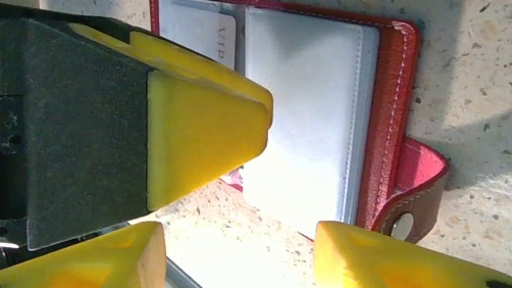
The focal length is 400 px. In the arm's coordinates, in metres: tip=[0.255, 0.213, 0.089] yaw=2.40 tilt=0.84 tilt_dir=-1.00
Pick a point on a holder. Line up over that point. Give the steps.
Holder: pixel (313, 104)
Spot straight below the gripper: (394, 150)
Error right in the image ≈ -0.032 m
Error up in the image ≈ 0.011 m
Image right, in the arm's axes = (cos(yaw), sin(yaw)) = (cos(2.40), sin(2.40)) = (-0.737, 0.675)
Image up, in the arm's axes = (-sin(yaw), cos(yaw)) = (-0.675, -0.737)
Move = error right × image right + error up × image up = -0.032 × (-0.737, 0.675) + 0.011 × (-0.675, -0.737) = (0.016, -0.030) m
New position = tip + move = (0.255, 0.213) + (0.016, -0.030) = (0.271, 0.183) m
Distance to move = √(0.016² + (-0.030)²) = 0.034 m
Lined up before moving (within 0.02 m)? 0.034 ≥ 0.02, so no
